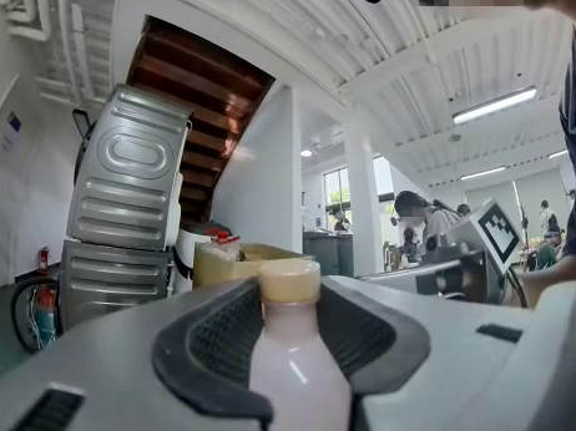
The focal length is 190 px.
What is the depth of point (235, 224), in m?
1.92
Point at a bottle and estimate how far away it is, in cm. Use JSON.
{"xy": [303, 363], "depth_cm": 8.0}
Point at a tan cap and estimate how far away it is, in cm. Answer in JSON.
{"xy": [288, 279], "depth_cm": 9.4}
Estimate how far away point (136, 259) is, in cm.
69.7
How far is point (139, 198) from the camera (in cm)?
75.8
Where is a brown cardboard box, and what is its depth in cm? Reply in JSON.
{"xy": [211, 270], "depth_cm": 85.7}
